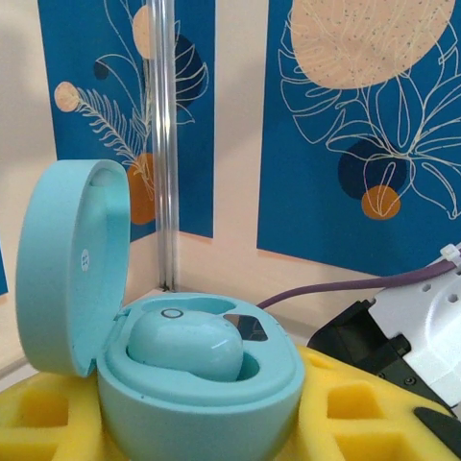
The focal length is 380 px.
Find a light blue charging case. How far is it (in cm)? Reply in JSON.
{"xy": [170, 415], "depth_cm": 5.5}
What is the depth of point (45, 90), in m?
0.619
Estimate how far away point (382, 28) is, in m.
0.579
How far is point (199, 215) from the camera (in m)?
0.877
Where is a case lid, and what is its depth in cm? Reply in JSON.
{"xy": [61, 221], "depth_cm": 5.4}
